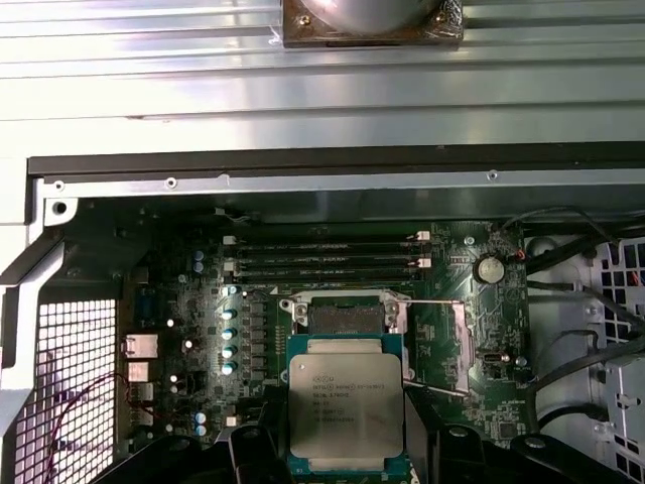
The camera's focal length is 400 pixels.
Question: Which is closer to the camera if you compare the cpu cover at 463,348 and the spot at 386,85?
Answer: The cpu cover at 463,348, I think.

